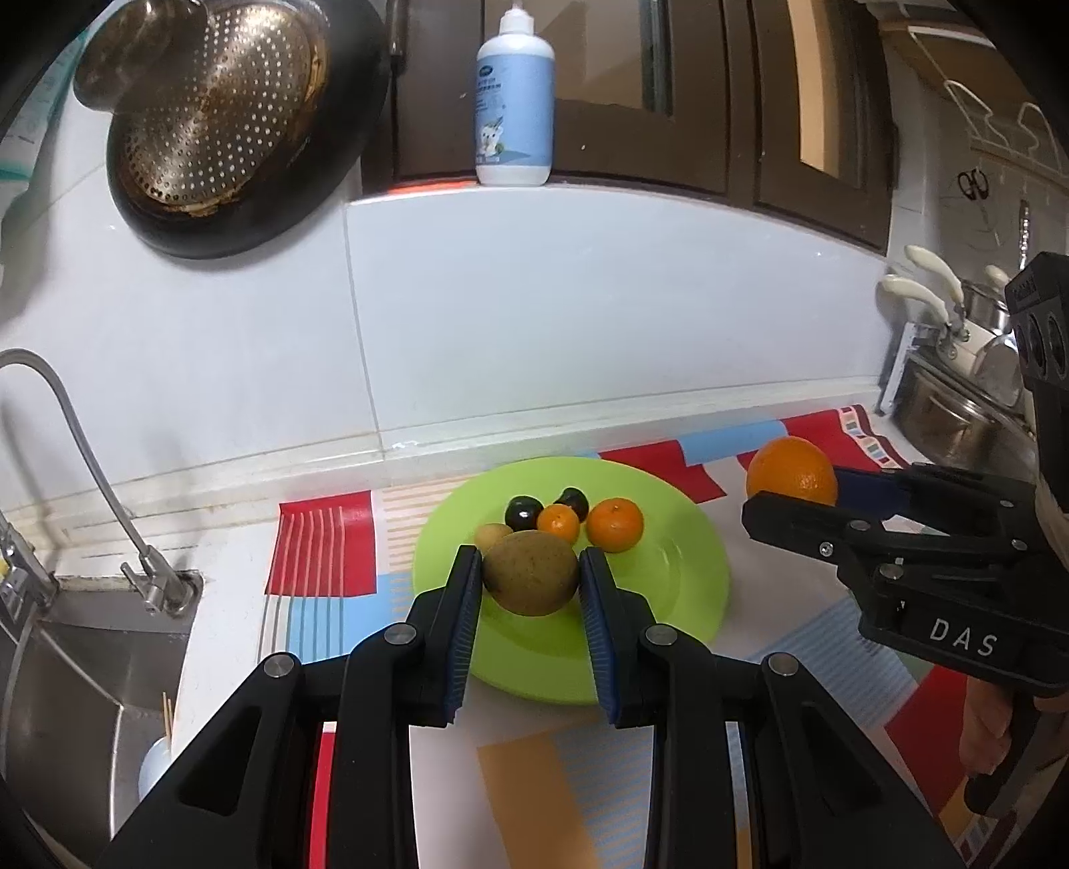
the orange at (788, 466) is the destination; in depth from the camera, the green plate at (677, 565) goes closer
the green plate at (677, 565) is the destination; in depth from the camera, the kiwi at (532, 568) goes farther
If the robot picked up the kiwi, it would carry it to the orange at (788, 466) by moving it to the right in the frame.
